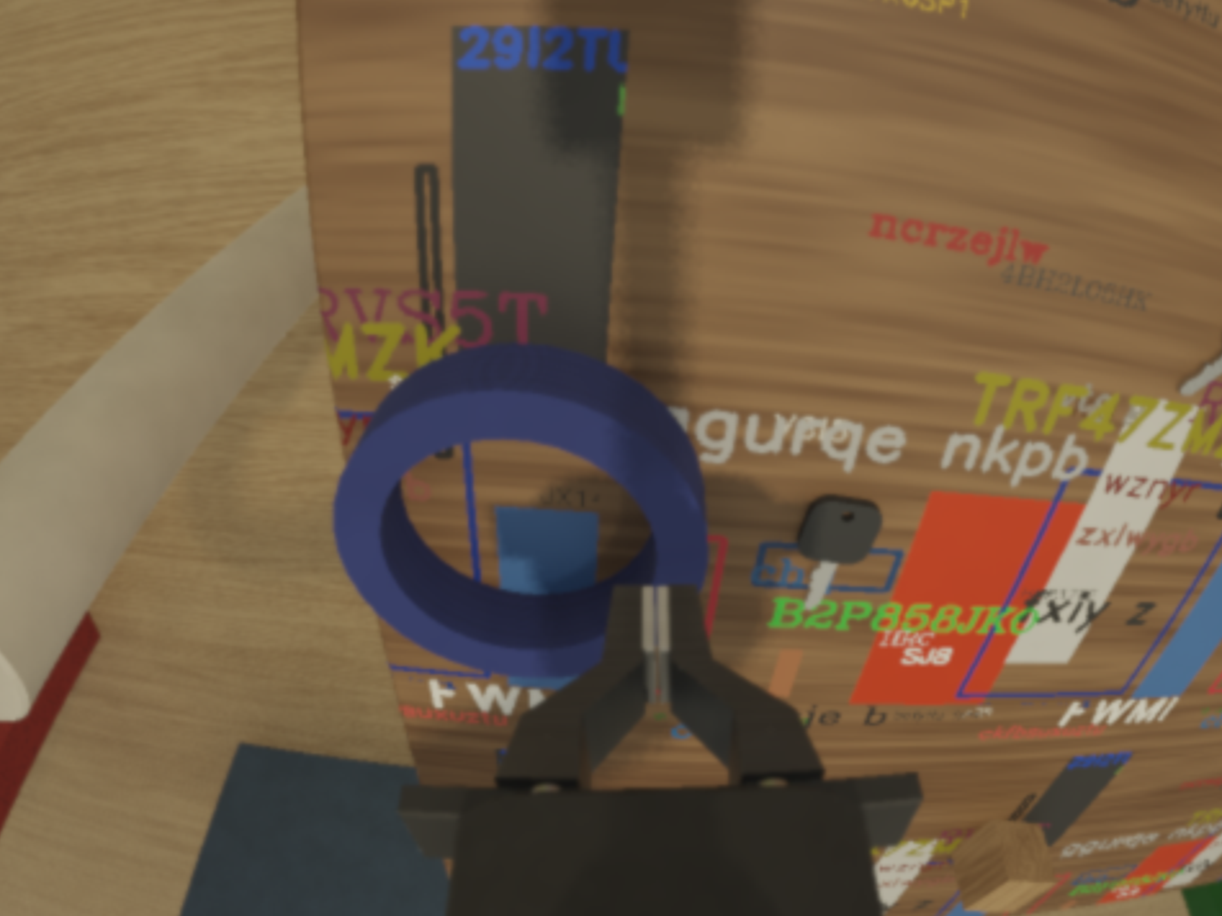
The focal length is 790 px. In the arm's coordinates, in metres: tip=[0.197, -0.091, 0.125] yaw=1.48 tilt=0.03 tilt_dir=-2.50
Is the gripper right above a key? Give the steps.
Key: pixel (834, 539)
Going straight down, the gripper lands at: (656, 489)
Gap right in the image ≈ 0.052 m
Gap up in the image ≈ -0.034 m
Image right, in the arm's axes = (cos(yaw), sin(yaw)) = (cos(1.48), sin(1.48)) = (0.091, 0.996)
Image up, in the arm's axes = (-sin(yaw), cos(yaw)) = (-0.996, 0.091)
Move = gap right · image right + gap up · image up = 0.052 · (0.091, 0.996) + (-0.034) · (-0.996, 0.091) = (0.039, 0.049) m
Target = tip + move = (0.197, -0.091) + (0.039, 0.049) = (0.236, -0.042) m
Distance to move = √(0.039² + 0.049²) = 0.063 m
Lined up (within 0.02 m)? 0.063 ≥ 0.02, so no
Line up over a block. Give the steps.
Block: pixel (1002, 865)
Going straight down, the gripper lands at: (656, 489)
Gap right in the image ≈ 0.167 m
Gap up in the image ≈ -0.231 m
Image right, in the arm's axes = (cos(yaw), sin(yaw)) = (cos(1.48), sin(1.48)) = (0.091, 0.996)
Image up, in the arm's axes = (-sin(yaw), cos(yaw)) = (-0.996, 0.091)
Move = gap right · image right + gap up · image up = 0.167 · (0.091, 0.996) + (-0.231) · (-0.996, 0.091) = (0.245, 0.145) m
Target = tip + move = (0.197, -0.091) + (0.245, 0.145) = (0.442, 0.054) m
Distance to move = √(0.245² + 0.145²) = 0.285 m
Lined up before the move (within 0.02 m)? 0.285 ≥ 0.02, so no
